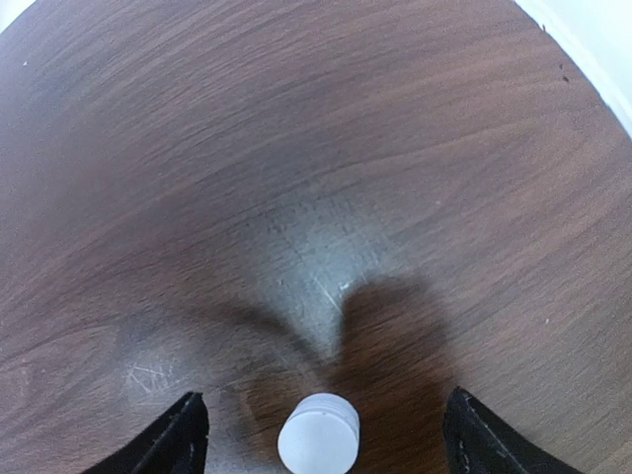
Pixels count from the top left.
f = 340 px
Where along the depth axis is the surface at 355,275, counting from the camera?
Approximately 0.115 m.
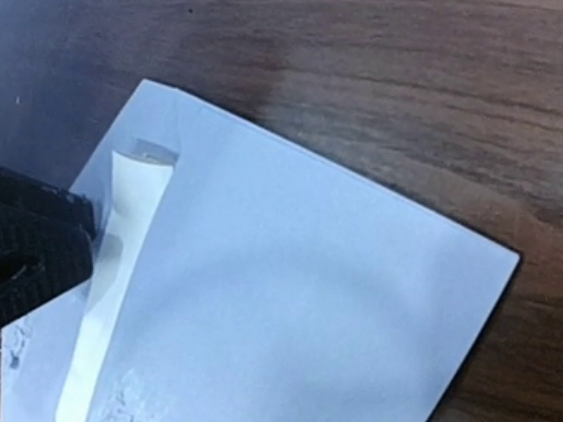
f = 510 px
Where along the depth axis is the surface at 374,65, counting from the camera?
Approximately 0.116 m.
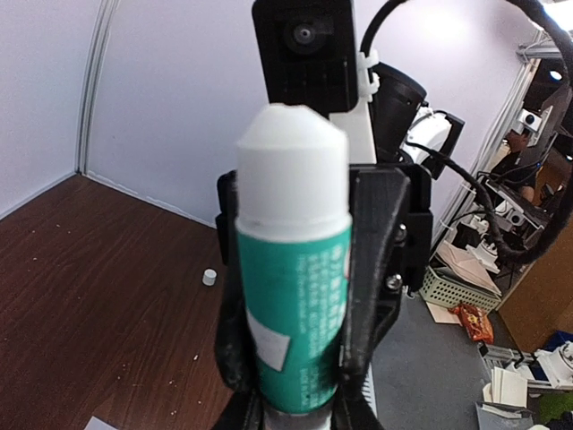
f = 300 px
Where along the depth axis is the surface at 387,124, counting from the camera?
Approximately 0.182 m.
